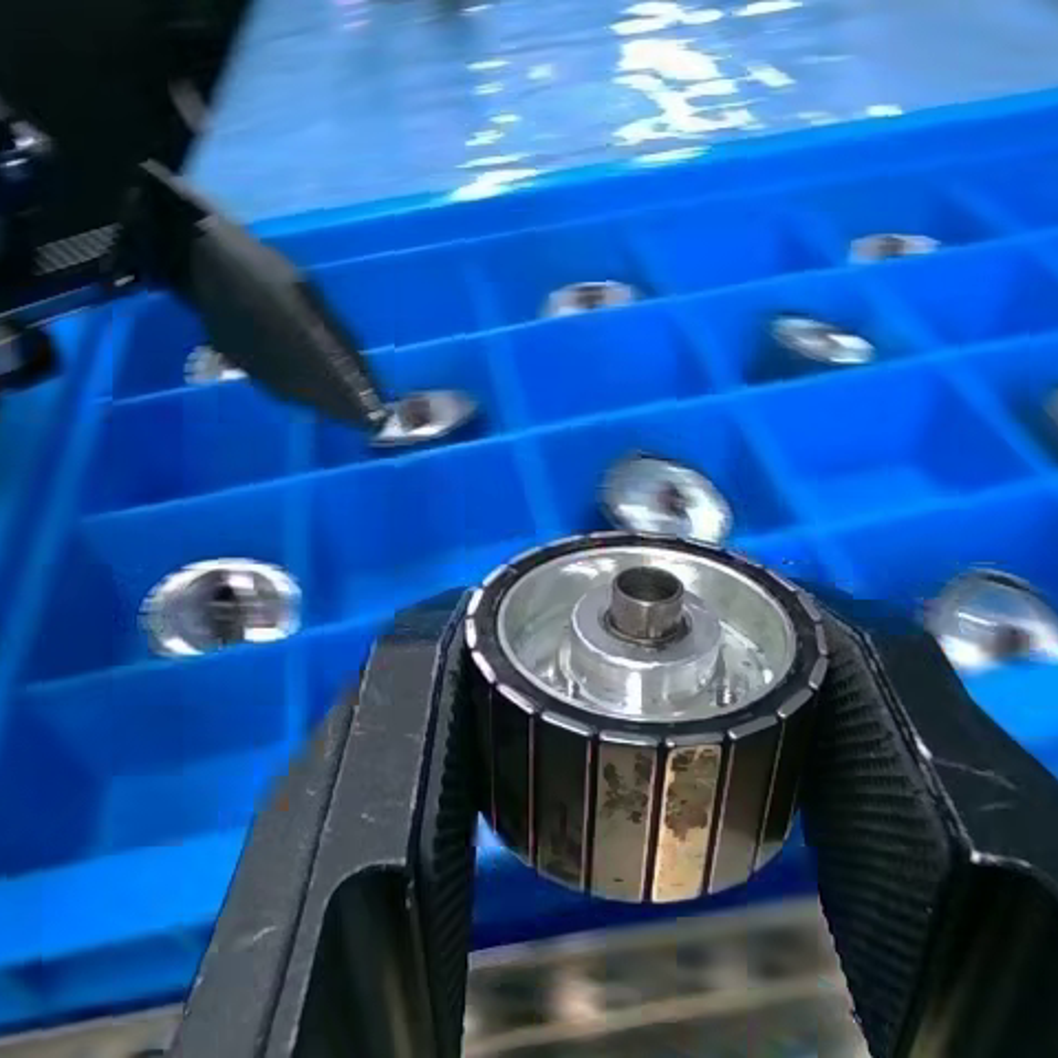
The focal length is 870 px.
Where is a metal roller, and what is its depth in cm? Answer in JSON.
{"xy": [651, 671], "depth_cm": 7.6}
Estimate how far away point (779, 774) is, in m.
0.08
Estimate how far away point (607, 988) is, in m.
0.14
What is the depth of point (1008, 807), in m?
0.06
